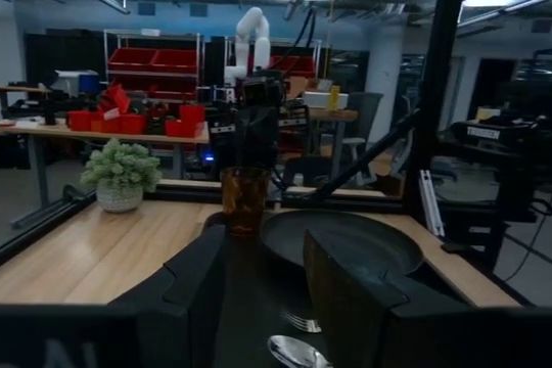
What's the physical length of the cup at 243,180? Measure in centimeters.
My estimate is 12.5 cm.
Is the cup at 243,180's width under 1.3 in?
No
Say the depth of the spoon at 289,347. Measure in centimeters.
Approximately 34.1 cm.
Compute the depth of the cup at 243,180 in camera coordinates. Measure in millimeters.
586 mm from the camera.
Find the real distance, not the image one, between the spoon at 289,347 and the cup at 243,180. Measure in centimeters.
30.6 cm or so.
